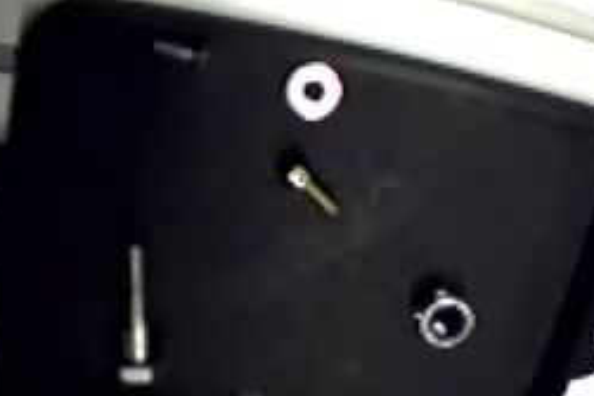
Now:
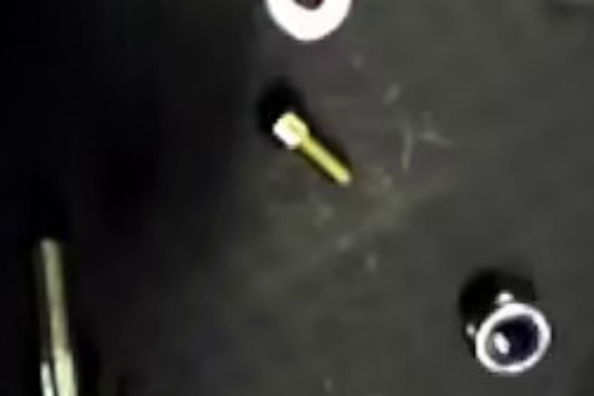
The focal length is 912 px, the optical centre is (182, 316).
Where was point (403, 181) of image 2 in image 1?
[373, 214]
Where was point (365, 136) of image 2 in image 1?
[348, 183]
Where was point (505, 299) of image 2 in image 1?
[441, 294]
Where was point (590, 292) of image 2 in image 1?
[502, 292]
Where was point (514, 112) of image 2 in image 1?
[447, 169]
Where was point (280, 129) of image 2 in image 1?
[292, 176]
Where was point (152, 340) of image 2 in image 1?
[200, 319]
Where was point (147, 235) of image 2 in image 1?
[201, 246]
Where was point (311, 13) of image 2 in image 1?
[314, 102]
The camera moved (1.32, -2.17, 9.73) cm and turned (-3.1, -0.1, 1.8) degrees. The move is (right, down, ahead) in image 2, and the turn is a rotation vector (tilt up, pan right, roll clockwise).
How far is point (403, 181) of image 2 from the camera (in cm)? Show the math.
In image 1: (373, 214)
Lens distortion: too large to triangulate
Depth ≈ 19.1 cm
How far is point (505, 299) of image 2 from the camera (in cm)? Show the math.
In image 1: (441, 294)
Lens distortion: too large to triangulate
Depth ≈ 19.4 cm
